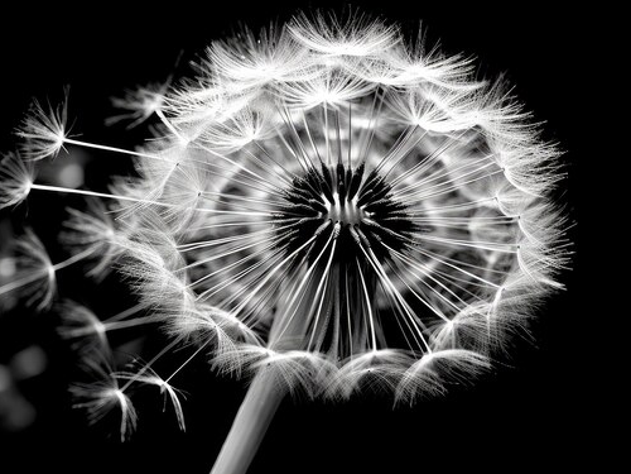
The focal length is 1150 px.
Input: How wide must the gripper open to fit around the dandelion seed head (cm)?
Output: The width of the dandelion seed head is 4.3 cm.
